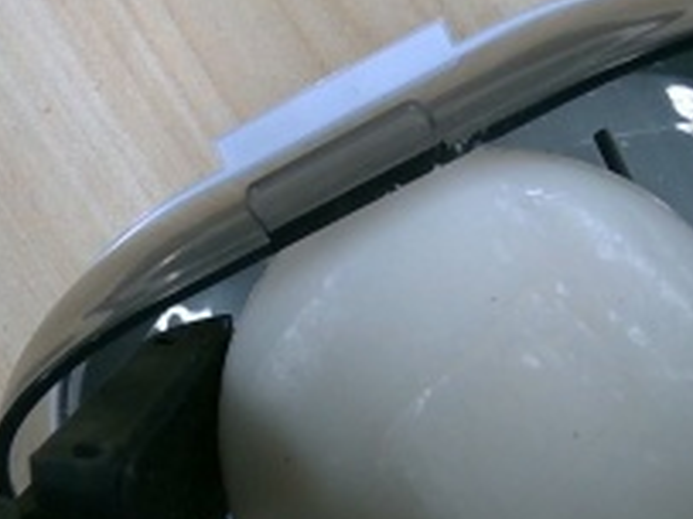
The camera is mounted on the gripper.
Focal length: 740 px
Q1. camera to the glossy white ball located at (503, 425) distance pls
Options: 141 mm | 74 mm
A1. 74 mm

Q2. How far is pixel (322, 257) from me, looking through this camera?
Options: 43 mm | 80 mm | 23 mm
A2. 80 mm

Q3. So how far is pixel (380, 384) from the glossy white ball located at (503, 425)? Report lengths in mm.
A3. 13 mm

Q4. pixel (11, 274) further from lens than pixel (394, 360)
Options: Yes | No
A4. Yes

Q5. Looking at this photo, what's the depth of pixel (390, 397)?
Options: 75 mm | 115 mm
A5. 75 mm

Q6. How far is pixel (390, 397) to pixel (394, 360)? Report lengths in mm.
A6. 4 mm

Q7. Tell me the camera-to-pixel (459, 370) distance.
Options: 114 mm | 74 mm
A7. 74 mm

